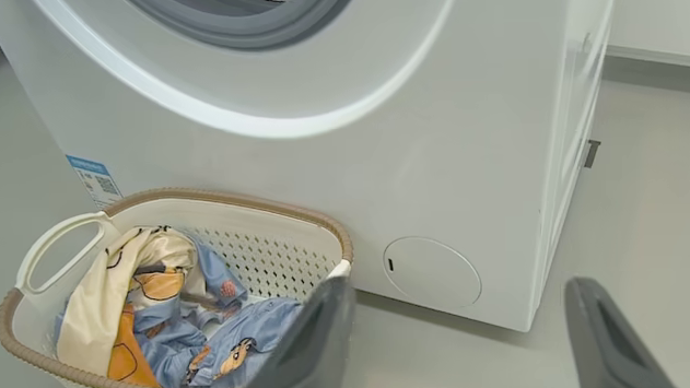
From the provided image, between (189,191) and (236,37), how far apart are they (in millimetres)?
180

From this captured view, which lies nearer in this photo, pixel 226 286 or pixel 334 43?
pixel 334 43

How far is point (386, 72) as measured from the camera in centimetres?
44.7

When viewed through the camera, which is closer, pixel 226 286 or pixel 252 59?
pixel 252 59

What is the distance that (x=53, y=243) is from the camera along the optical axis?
55.5 centimetres

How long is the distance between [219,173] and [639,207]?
545 millimetres

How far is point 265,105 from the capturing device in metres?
0.528

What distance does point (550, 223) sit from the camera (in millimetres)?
507

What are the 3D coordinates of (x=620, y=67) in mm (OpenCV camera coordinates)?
(544, -257, 1040)

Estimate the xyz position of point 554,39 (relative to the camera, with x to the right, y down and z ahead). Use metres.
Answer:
(0.138, -0.102, 0.356)

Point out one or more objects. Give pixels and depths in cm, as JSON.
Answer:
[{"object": "blue label sticker", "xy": [92, 175], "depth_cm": 69.9}]

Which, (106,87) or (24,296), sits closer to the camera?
(24,296)

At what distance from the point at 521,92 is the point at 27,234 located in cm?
74.5

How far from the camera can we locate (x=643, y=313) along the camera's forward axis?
0.549 metres

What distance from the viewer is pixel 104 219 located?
0.593 metres

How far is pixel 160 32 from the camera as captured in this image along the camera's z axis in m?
0.541

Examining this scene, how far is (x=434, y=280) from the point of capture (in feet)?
1.758

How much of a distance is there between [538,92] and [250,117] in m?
0.274
